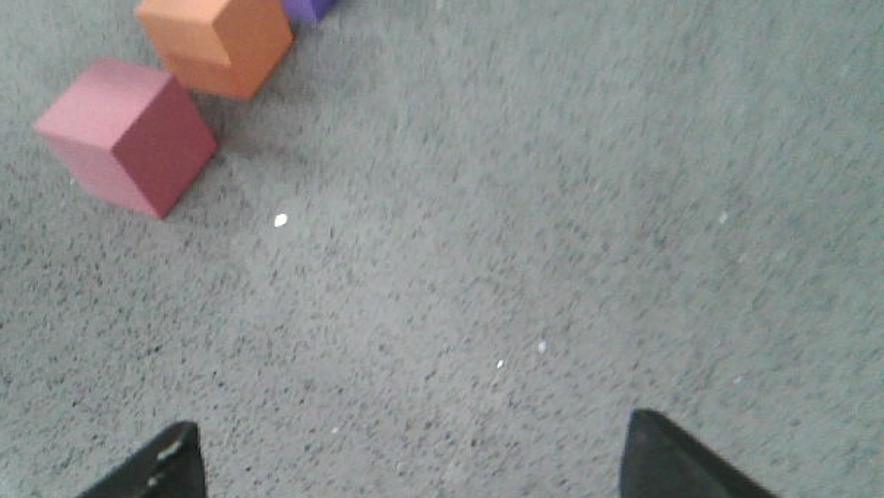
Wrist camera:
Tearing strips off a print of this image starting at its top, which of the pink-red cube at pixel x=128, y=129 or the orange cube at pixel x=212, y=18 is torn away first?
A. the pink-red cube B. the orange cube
B
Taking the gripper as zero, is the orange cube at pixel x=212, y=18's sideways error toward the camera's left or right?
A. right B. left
B
